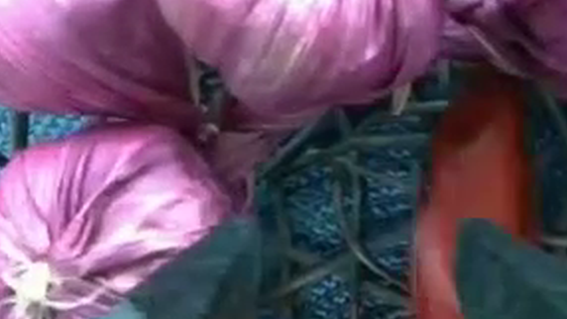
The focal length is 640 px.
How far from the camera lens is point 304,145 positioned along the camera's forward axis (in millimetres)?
199

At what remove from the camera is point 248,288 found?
91mm

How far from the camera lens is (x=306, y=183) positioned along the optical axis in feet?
0.66

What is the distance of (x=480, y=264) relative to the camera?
0.299 ft

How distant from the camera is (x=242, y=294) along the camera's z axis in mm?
88

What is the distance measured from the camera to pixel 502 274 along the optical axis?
84mm
